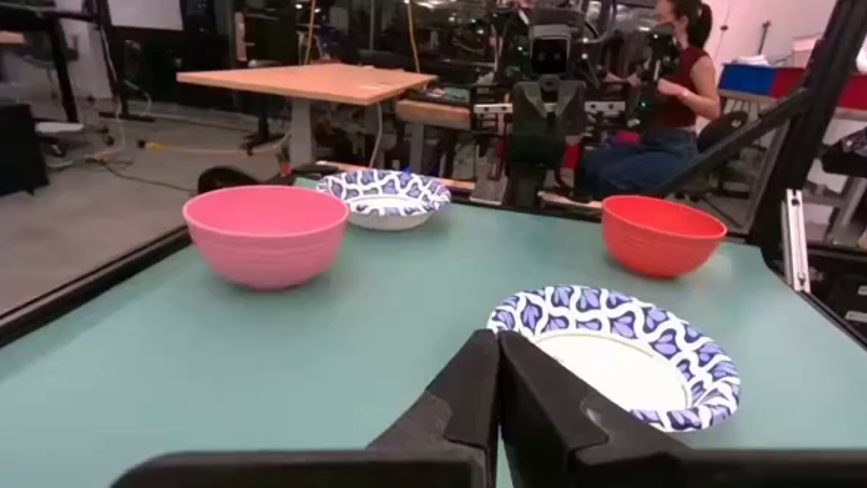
### The pink bowl at (288,250) would end up on which side, right or left, if the picture were turned through 180°?
Right.

### If the pink bowl at (288,250) were slid straight up to the top edge of the photo, would it still be in the right half?
No.

### Would the blue-patterned bowl at (635,352) survive a crop that discards the right half of the image?
No.

